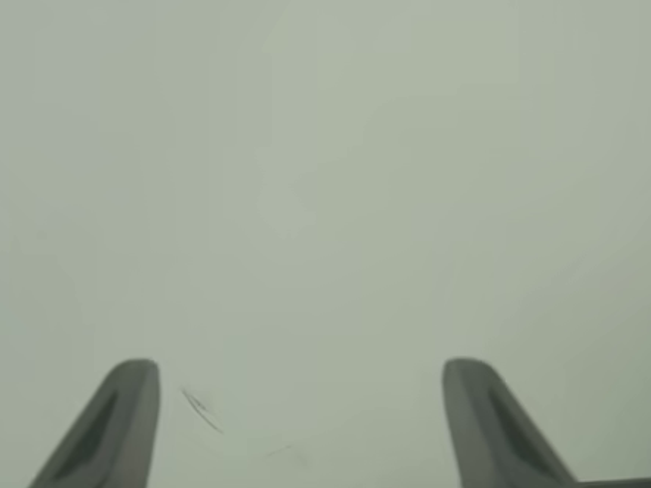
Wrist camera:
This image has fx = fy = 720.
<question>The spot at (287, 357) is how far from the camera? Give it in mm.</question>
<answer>approx. 654 millimeters</answer>
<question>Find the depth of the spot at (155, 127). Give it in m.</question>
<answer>approx. 0.547 meters</answer>
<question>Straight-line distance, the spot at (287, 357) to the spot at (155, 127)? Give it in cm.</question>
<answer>approx. 23.9 centimeters</answer>
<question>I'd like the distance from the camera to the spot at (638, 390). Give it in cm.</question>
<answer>approx. 71.7 centimeters</answer>
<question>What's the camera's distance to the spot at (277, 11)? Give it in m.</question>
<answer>approx. 0.520 meters</answer>
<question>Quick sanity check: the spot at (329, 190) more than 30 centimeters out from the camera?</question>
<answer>yes</answer>
